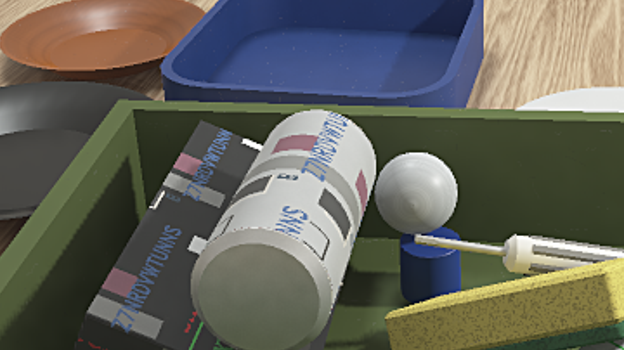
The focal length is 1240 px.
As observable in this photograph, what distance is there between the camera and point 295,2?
3.020 feet

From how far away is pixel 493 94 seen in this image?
811mm

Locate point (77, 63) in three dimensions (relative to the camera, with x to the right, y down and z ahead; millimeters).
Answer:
(-164, -79, 888)

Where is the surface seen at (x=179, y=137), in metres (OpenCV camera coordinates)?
(-0.068, -0.019, 0.647)

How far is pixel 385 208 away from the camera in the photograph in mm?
586

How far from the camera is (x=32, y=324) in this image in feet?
1.742

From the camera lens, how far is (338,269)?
0.470m

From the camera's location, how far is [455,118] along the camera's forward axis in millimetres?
614

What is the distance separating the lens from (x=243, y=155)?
2.000 feet

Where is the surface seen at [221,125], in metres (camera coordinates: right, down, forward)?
(-0.046, -0.025, 0.640)

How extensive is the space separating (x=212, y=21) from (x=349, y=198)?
372 mm

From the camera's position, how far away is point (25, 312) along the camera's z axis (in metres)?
0.523

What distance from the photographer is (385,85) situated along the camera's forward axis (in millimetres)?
826
